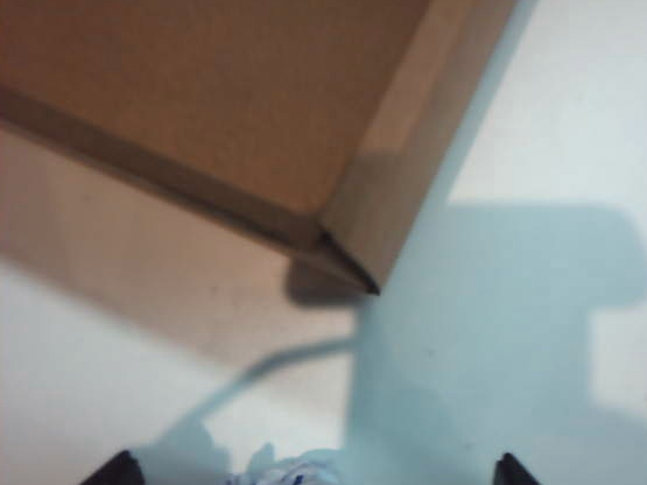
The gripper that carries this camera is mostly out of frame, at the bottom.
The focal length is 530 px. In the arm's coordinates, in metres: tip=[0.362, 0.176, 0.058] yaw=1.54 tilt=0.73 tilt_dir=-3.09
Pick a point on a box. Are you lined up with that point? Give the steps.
Box: pixel (342, 238)
Going straight down, the gripper lands at: (340, 449)
Gap right in the image ~ 0.008 m
Gap up in the image ~ 0.034 m
Image right, in the arm's axes = (cos(yaw), sin(yaw)) = (cos(1.54), sin(1.54)) = (0.031, 1.000)
Image up, in the arm's axes = (-sin(yaw), cos(yaw)) = (-1.000, 0.031)
Move = gap right * image right + gap up * image up = 0.008 * (0.031, 1.000) + 0.034 * (-1.000, 0.031) = (-0.034, 0.009) m
Goal = tip + move = (0.362, 0.176) + (-0.034, 0.009) = (0.328, 0.185) m
Length of the move = sqrt((-0.034)**2 + 0.009**2) = 0.035 m
Lined up (within 0.02 m)? 0.035 >= 0.02, so no
